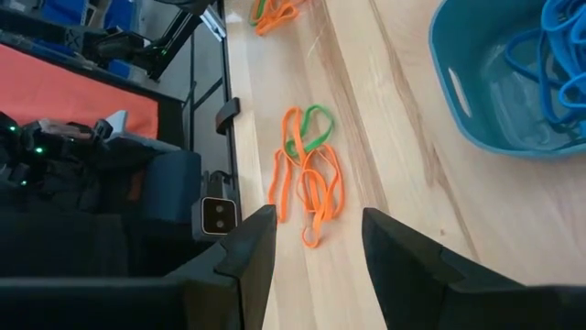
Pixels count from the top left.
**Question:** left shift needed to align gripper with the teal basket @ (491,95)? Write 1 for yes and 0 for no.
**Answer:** 0

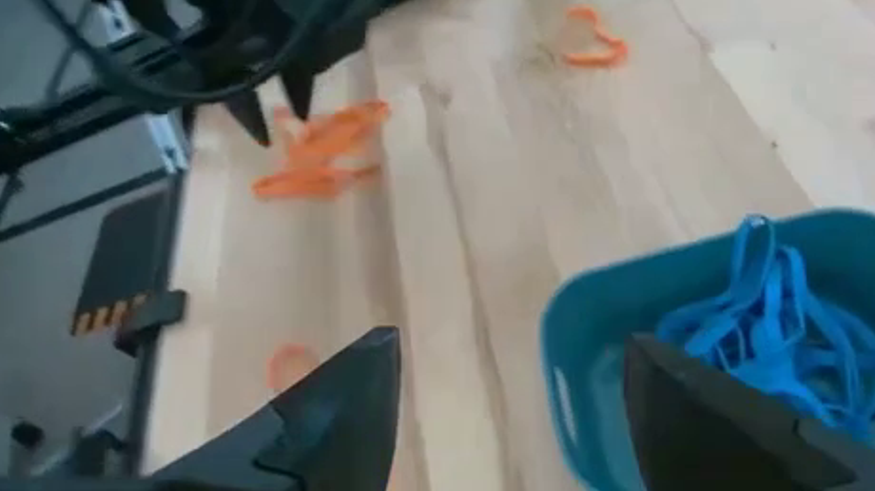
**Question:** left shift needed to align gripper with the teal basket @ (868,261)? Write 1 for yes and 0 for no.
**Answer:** 0

